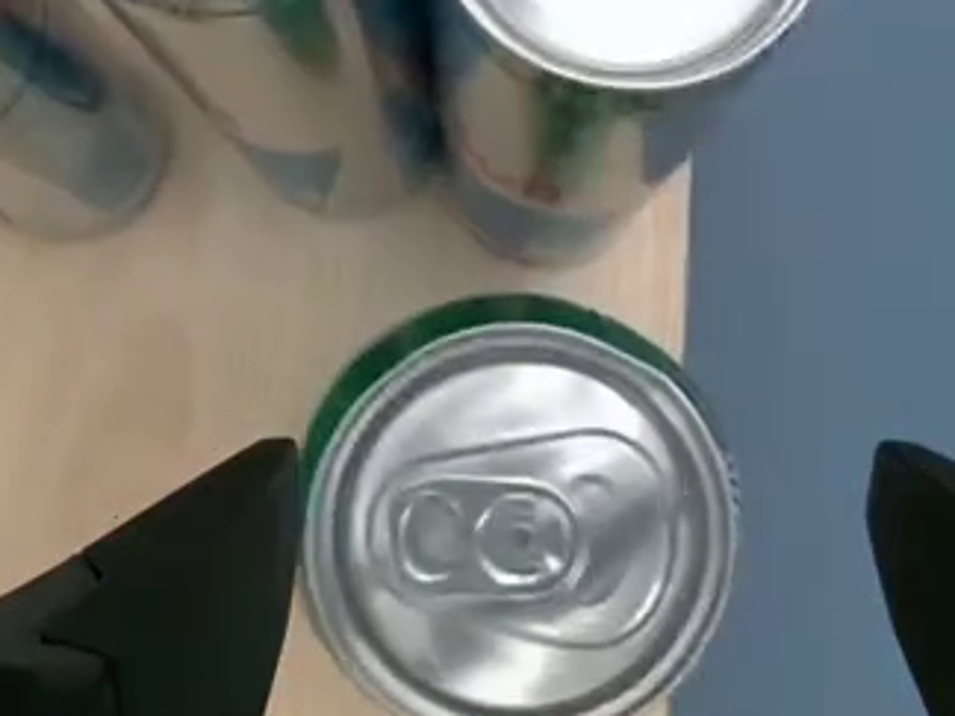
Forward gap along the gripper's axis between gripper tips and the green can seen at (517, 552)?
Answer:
Something like 1 cm.
